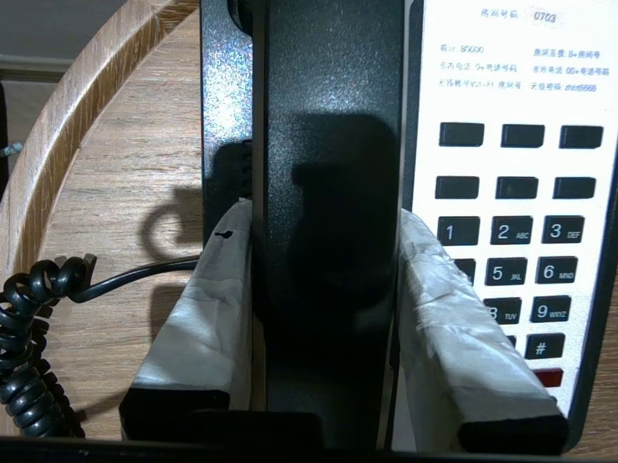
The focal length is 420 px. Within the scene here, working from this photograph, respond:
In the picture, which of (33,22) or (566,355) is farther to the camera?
(33,22)

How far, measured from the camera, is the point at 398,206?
117 millimetres

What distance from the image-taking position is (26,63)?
0.62m

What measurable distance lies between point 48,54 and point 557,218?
2.355 feet

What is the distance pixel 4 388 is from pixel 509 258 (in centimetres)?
18.9

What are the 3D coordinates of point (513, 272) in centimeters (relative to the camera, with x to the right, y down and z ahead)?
(7.3, 1.5, 15.5)

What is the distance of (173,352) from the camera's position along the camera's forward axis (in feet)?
0.26

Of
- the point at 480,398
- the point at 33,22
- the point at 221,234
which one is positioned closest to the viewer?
the point at 480,398

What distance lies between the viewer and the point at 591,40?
0.476 feet

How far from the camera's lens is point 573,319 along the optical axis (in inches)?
6.47

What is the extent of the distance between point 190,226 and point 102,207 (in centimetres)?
3.5

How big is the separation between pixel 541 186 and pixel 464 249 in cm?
3.5

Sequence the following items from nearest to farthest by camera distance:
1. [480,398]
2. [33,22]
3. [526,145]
[480,398]
[526,145]
[33,22]

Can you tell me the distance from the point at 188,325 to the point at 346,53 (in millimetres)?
78

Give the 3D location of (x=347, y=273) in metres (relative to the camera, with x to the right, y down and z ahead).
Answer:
(0.010, 0.012, 0.117)

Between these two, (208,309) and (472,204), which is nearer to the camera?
(208,309)

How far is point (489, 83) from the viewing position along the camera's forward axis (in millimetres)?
141

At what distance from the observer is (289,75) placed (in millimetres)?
108

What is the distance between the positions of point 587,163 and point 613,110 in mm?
19

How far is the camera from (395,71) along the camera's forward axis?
0.11m

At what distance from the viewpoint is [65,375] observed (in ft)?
0.54

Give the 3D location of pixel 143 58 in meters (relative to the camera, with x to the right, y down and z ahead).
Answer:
(-0.065, -0.068, 0.160)
